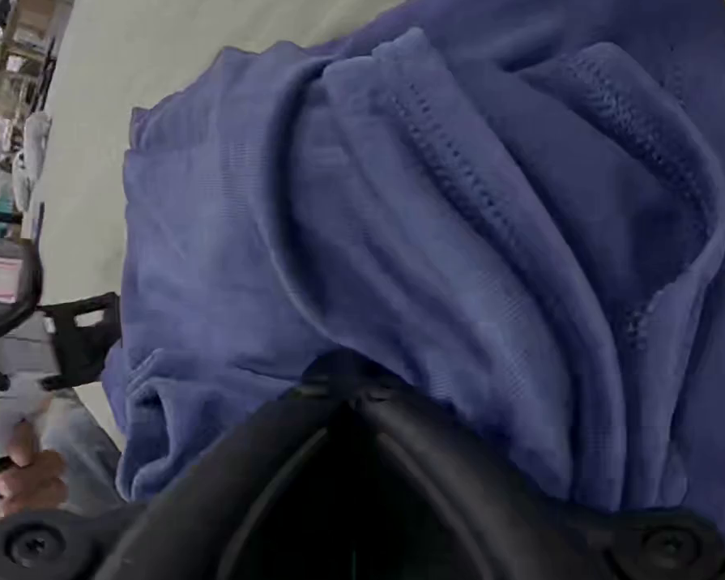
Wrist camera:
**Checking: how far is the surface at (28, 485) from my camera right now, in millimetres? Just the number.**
236

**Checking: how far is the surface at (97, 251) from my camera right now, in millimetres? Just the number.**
379

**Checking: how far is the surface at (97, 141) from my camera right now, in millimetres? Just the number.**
410

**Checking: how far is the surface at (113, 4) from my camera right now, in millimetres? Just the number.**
471

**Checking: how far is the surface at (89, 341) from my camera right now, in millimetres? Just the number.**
264

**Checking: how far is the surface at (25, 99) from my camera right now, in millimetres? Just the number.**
2950

